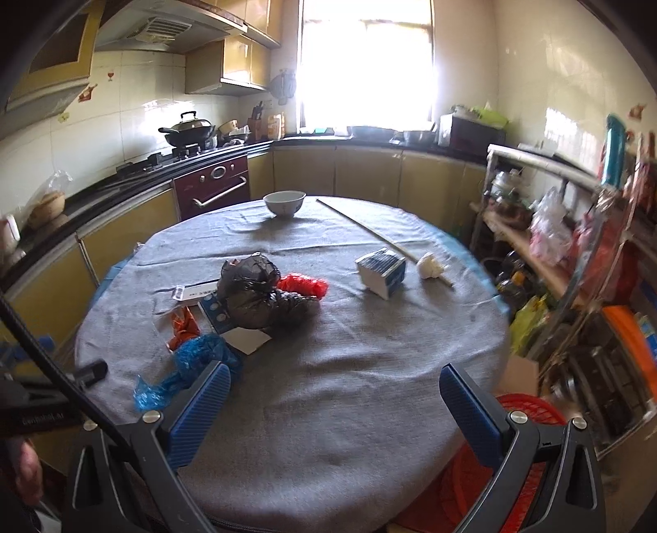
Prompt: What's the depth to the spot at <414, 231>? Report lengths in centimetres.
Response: The camera is 62.2 centimeters from the spot at <414, 231>.

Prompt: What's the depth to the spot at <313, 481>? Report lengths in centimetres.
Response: The camera is 18.0 centimeters from the spot at <313, 481>.

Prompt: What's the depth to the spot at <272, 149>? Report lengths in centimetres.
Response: The camera is 150.0 centimeters from the spot at <272, 149>.

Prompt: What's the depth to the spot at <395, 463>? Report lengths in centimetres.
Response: The camera is 19.3 centimeters from the spot at <395, 463>.

